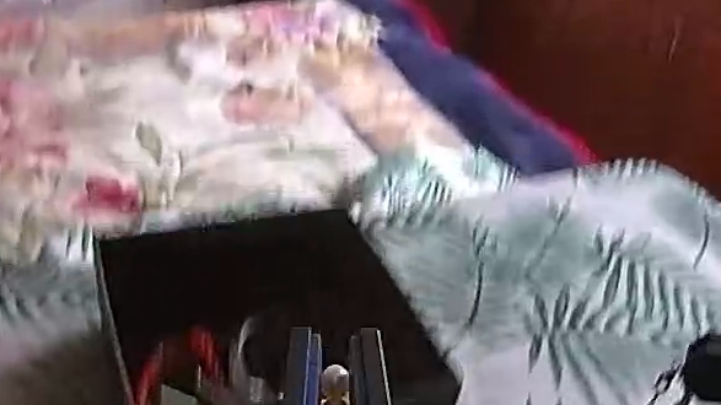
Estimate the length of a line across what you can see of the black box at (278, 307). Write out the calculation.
Real size ≈ 14.3 cm
Opposite edges: (100, 301), (413, 313)
Apparent size = √((413 - 100)² + (313 - 301)²) = 313 px
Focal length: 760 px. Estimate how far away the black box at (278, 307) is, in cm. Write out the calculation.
Distance = focal length · real size / apparent size = 760 · 14.3 / 313 = 34.7 cm
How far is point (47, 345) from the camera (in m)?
0.35
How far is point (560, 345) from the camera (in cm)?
38.3
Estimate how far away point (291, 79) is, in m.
1.29
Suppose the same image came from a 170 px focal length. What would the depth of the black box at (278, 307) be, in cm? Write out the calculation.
Distance = focal length · real size / apparent size = 170 · 14.3 / 313 = 7.8 cm
